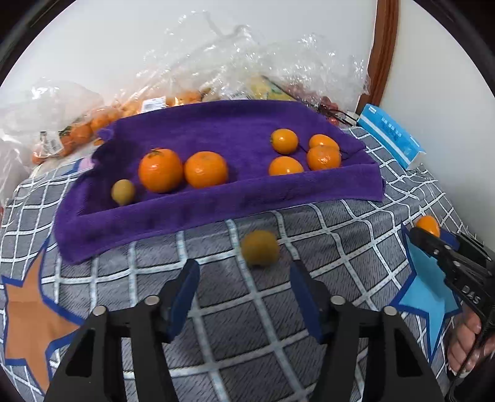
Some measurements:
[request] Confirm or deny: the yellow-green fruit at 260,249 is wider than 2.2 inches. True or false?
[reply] False.
